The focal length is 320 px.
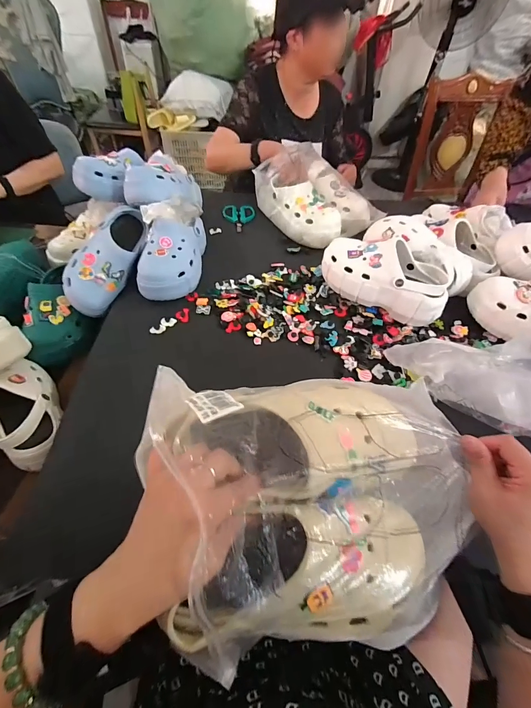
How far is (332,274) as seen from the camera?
26.55 inches

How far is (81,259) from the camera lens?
64.9 centimetres

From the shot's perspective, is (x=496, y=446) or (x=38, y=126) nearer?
(x=496, y=446)

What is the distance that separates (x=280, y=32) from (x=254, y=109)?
18.7cm

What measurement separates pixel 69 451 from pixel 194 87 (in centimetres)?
248.4

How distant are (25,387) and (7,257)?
0.372 m

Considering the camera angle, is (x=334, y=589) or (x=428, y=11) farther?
(x=428, y=11)

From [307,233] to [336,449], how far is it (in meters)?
0.629

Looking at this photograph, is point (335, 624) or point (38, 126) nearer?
point (335, 624)

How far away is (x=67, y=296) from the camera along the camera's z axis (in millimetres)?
665

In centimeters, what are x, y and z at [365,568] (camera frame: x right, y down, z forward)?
(8.5, 18.2, 27.6)

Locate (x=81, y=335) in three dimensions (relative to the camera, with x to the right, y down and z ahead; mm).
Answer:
(-383, -39, 674)

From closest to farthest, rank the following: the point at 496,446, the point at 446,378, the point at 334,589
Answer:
the point at 334,589 → the point at 496,446 → the point at 446,378

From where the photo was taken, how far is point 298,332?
0.631 metres

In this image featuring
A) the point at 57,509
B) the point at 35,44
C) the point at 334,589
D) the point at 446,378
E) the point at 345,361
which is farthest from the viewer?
the point at 35,44

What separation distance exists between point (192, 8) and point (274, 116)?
1745 mm

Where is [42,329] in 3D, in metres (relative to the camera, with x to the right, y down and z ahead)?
(-0.436, -0.049, 0.636)

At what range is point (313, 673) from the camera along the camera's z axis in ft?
1.320

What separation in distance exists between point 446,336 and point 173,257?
1.858 feet

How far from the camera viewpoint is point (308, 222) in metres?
0.798

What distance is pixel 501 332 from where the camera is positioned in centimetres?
62.0

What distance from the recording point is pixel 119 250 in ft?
2.179

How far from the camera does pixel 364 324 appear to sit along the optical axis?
0.651 metres
